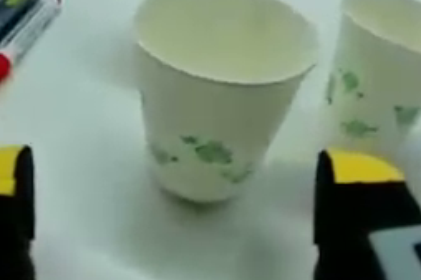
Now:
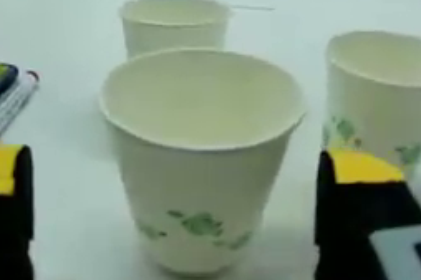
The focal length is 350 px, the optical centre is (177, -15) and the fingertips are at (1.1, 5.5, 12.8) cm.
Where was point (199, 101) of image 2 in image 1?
[219, 36]
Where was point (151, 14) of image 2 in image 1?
out of view
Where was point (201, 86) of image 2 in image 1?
[222, 22]
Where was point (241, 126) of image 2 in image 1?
[257, 64]
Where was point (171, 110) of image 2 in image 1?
[192, 40]
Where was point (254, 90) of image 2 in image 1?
[272, 32]
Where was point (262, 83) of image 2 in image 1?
[281, 26]
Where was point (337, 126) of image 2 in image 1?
[342, 77]
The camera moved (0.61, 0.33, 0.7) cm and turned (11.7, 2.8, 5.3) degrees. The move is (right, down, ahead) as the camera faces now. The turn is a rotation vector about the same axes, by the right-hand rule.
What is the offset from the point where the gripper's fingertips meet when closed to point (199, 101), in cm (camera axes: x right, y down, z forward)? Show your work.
Same point in image 1: (219, 36)
Lens distortion: small
Without the rotation = (219, 36) rotated by (-11.7, -2.8, -5.3) degrees = (212, 108)
Parallax in x = 212 - 199 = 13 px
Pixels from centre = 212 - 177 = 35 px
Depth = (focal length * move right - pixels from centre * move ahead) / parallax = (350 * 0.61 - 35 * 0.7) / 13 = (213.5 - 24.5) / 13 = 189 / 13 = 14.5 cm
Right of the camera ~ 1.0 cm
Down from the camera ~ 5.1 cm
Offset = (right, down, depth) - fingertips = (1.0, 5.1, 14.5) - (1.1, 5.5, 12.8) = (-0.1, -0.4, 1.7) cm
Would the fingertips close on that exact spot? no
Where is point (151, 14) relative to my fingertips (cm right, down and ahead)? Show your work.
Same point in image 1: out of view, so can't triangulate
Depth by eye ~ 24.3 cm
Right of the camera = (x - centre x) * depth / focal length = (151 - 177) * 24.3 / 350 = -1.8 cm
Down from the camera = (y - centre y) * depth / focal length = (14 - (-15)) * 24.3 / 350 = 2.0 cm
Offset = (right, down, depth) - fingertips = (-1.8, 2.0, 24.3) - (1.1, 5.5, 12.8) = (-2.9, -3.5, 11.5) cm
Would the fingertips close on that exact spot? no
